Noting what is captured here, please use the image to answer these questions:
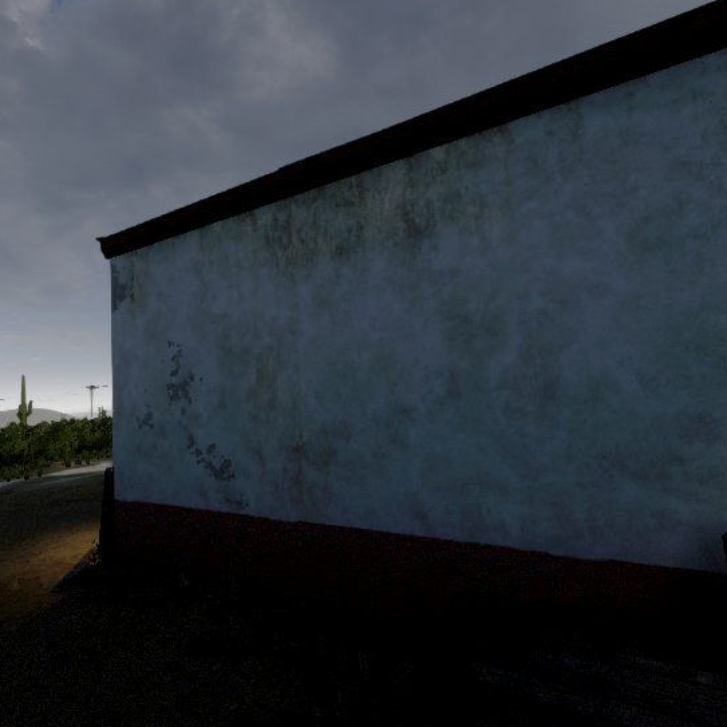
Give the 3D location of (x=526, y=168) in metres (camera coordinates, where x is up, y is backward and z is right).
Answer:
(1.44, -3.27, 1.20)

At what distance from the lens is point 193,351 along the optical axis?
4.77 meters

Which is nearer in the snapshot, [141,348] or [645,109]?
[645,109]

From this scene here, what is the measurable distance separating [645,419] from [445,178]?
229 cm

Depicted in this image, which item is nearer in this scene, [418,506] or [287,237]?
[418,506]

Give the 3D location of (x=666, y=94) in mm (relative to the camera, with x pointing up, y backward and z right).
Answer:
(1728, -2920, 1935)

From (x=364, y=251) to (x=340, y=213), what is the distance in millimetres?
462

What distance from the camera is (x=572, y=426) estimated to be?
3.05m

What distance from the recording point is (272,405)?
4228mm

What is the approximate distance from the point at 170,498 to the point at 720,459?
4980 mm

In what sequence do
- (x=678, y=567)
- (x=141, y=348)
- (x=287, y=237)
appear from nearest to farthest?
(x=678, y=567)
(x=287, y=237)
(x=141, y=348)

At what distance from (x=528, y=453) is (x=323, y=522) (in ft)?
6.26

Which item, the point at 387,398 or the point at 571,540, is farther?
the point at 387,398

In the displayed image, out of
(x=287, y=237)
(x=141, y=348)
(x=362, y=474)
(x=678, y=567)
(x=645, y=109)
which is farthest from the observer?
(x=141, y=348)

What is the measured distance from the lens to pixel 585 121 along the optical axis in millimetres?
3119

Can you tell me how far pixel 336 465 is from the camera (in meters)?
3.87

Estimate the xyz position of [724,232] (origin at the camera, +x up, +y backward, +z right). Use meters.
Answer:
(0.79, -2.75, 2.17)

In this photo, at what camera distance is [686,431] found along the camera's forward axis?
9.10 ft

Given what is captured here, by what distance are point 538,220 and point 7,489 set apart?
18.1m

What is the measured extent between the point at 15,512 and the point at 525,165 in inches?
492

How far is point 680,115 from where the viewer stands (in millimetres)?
2880

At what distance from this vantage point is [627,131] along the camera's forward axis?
300 centimetres

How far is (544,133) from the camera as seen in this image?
3.24 meters
